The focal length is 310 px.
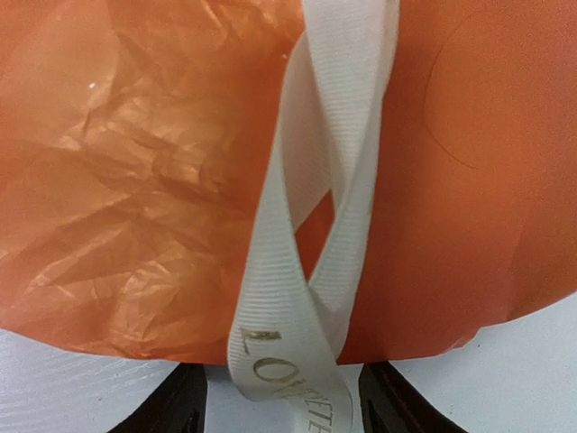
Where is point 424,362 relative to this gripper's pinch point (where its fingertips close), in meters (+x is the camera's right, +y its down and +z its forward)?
(0.060, 0.012, 0.022)

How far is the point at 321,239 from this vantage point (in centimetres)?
6.4

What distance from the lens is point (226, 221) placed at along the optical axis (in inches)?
2.52

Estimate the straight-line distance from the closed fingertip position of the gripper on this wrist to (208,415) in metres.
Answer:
0.038

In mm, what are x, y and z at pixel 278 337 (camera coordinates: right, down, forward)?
(-1, 25, 62)

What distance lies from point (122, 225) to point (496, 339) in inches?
6.73

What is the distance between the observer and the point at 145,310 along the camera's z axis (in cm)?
6.2

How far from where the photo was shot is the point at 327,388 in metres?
0.074

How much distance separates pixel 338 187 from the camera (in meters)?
0.062

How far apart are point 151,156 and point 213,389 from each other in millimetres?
84

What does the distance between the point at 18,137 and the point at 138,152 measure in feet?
0.103

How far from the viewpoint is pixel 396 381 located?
73 millimetres

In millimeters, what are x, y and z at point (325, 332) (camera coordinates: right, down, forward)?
(10, 26, 66)

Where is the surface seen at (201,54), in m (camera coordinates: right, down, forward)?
(-0.017, -0.033, 0.057)

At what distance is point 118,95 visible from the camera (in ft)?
0.175

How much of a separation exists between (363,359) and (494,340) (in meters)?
0.097

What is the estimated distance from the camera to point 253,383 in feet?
0.226

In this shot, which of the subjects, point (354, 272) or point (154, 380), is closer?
point (354, 272)

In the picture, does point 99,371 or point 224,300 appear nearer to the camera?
point 224,300

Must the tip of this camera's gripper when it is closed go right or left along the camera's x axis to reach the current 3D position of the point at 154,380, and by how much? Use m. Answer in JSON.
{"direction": "left", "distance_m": 0.047}

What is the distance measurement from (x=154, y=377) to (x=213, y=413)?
26 millimetres

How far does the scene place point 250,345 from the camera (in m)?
0.062

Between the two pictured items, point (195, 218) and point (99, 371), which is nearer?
point (195, 218)

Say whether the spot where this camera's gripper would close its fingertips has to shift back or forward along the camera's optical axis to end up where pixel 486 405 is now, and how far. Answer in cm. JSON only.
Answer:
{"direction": "forward", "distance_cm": 4.0}
